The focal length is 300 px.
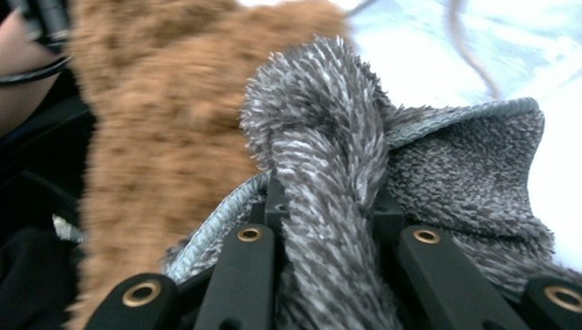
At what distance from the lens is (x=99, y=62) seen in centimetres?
19.2

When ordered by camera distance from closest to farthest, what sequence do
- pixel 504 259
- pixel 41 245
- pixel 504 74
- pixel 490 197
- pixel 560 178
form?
pixel 504 259 < pixel 490 197 < pixel 560 178 < pixel 504 74 < pixel 41 245

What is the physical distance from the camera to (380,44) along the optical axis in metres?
0.305

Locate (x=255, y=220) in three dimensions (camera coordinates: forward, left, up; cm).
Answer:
(8.6, 1.0, -1.6)

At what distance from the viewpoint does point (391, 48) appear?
294mm

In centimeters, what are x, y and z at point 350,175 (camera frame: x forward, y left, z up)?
(8.2, -1.7, -0.3)

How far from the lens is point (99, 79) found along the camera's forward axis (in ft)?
0.637

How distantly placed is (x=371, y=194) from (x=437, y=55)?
238mm

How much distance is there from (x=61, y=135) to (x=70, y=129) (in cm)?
1.5

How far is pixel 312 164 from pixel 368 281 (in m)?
0.033

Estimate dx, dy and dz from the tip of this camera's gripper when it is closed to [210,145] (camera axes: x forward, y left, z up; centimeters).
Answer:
(5.9, 5.5, 2.0)

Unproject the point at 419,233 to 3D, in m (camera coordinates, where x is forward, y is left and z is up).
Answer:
(0.072, -0.031, -0.016)

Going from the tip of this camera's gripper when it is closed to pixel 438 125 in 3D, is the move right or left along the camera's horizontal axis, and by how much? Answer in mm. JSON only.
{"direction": "right", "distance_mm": 42}

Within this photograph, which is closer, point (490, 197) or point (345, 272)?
point (345, 272)

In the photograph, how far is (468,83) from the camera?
233 mm

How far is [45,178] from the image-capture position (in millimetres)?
473

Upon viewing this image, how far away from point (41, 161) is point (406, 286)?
1.838ft

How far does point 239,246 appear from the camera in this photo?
6.9cm

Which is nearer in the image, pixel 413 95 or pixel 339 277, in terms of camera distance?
pixel 339 277

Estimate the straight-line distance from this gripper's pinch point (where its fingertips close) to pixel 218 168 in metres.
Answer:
0.073

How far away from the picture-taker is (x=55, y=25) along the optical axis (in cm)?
20.3

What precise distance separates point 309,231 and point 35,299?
32.9 centimetres

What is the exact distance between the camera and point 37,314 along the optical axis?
26.4cm

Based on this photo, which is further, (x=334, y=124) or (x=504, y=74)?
(x=504, y=74)

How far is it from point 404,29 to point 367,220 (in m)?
0.292

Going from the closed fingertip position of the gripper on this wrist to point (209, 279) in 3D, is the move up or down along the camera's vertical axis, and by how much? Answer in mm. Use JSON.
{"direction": "down", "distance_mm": 19}

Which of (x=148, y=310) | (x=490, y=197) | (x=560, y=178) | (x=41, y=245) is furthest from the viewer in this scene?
(x=41, y=245)
